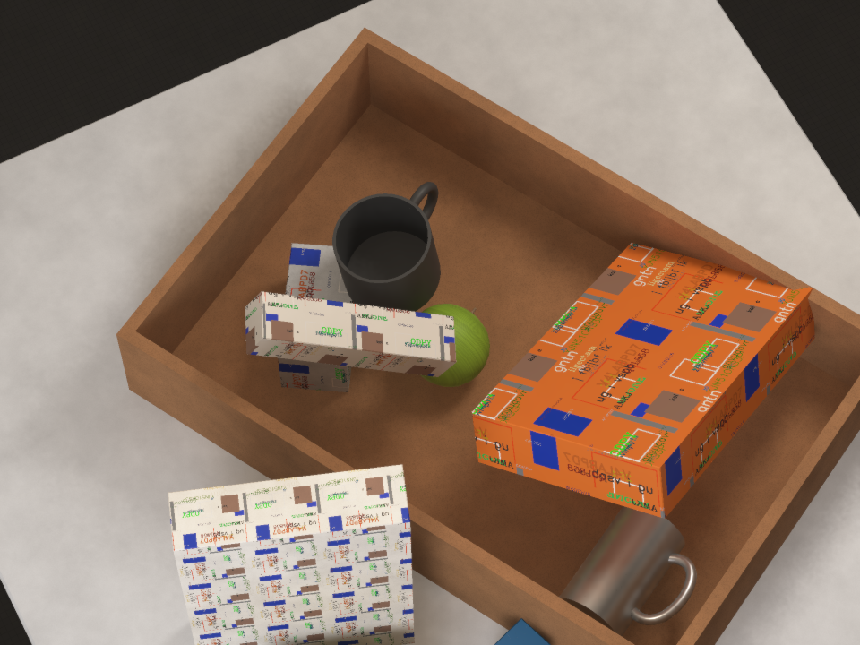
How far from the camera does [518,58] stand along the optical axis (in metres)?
2.978

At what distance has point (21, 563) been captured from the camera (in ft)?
8.989

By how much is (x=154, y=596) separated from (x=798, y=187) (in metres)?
0.753

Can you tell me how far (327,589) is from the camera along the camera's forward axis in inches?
100.55

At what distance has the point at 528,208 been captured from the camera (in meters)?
2.899

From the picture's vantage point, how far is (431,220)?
2.893 m

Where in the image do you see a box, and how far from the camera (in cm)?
(644, 379), 264.0 cm

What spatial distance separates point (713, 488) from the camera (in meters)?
2.765

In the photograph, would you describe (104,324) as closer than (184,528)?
No

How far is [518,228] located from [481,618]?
0.407m

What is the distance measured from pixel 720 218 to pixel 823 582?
39.1 centimetres

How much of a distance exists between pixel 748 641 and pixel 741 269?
34.7cm

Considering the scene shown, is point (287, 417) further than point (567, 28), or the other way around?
point (567, 28)

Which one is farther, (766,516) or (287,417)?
(287,417)

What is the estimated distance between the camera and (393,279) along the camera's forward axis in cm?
269.3

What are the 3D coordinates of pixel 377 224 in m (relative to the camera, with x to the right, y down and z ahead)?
(-0.049, -0.093, 2.779)

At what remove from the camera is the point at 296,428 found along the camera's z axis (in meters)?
2.795

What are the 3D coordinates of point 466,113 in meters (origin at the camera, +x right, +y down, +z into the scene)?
(0.035, -0.202, 2.841)
